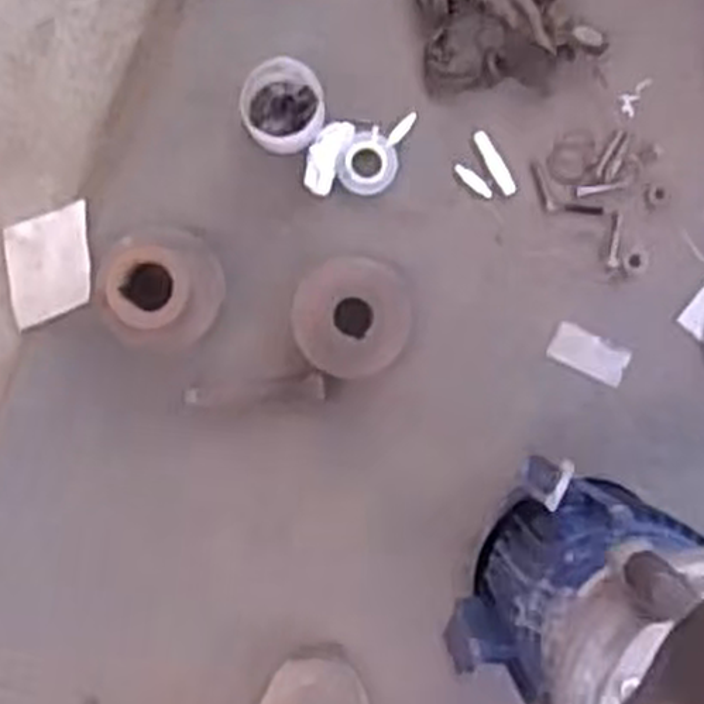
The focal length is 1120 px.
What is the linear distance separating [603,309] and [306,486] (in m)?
0.363

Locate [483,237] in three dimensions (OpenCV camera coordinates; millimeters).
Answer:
(137, -120, 1177)

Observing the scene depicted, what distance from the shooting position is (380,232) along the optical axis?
117.4 cm

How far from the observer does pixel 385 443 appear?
1198 millimetres

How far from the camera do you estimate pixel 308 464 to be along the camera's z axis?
3.929 ft

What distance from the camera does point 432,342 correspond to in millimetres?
1186

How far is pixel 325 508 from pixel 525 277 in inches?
12.72

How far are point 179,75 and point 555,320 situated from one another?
0.472 m

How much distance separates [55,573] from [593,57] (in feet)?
2.547

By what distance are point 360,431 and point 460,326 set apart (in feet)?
0.502

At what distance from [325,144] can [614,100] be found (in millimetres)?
308

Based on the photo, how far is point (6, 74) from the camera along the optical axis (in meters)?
1.180

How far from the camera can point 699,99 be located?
1174mm

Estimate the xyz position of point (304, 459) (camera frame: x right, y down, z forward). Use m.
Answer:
(-0.051, 0.113, 1.196)

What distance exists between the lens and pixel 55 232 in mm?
1144

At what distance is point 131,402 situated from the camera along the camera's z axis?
1165 millimetres

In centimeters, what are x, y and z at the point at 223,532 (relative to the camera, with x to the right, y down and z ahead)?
(-13.6, 19.0, 119.2)

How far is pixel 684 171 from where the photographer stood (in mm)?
1172
